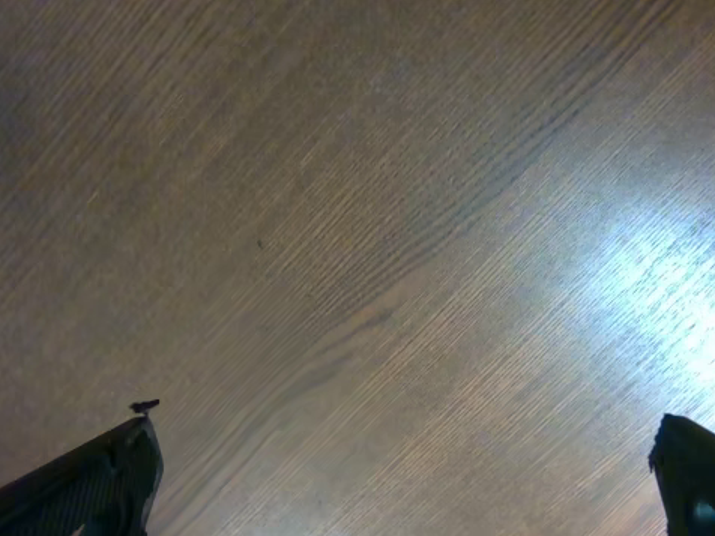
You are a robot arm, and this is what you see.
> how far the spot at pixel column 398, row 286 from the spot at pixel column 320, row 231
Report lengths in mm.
Roughly 55 millimeters.
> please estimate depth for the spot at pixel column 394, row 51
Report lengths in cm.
It's about 25.8 centimeters away.
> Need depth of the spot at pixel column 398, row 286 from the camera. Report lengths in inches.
Somewhere near 11.3 inches.
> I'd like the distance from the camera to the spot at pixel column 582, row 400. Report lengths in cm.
30.4 centimeters or so.
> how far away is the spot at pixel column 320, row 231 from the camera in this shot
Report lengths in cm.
Depth: 28.1 centimeters.
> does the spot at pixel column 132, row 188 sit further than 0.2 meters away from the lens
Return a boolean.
True
